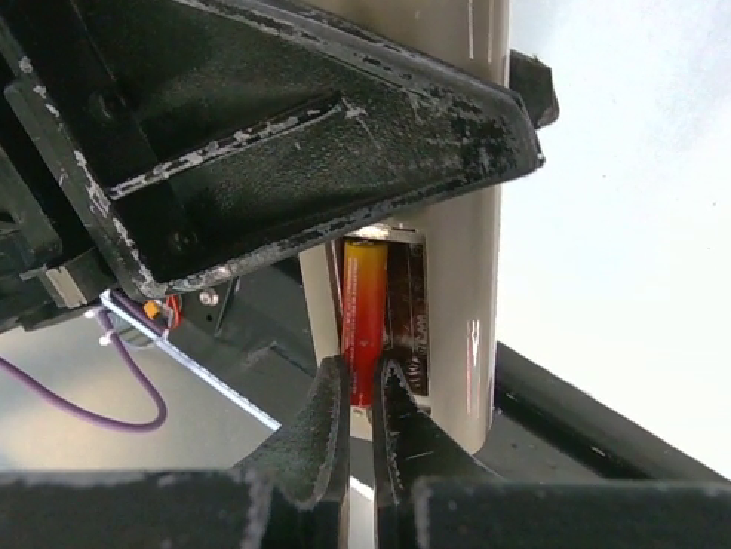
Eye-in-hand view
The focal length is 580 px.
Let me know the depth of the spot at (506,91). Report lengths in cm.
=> About 9.9 centimetres.
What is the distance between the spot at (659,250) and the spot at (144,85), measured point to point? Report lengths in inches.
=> About 11.0 inches.
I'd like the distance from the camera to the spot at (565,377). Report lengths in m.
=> About 0.353 metres.
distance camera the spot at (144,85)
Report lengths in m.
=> About 0.117 metres.
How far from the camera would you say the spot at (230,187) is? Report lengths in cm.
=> About 12.3 centimetres.
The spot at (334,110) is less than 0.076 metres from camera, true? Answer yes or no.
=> No.
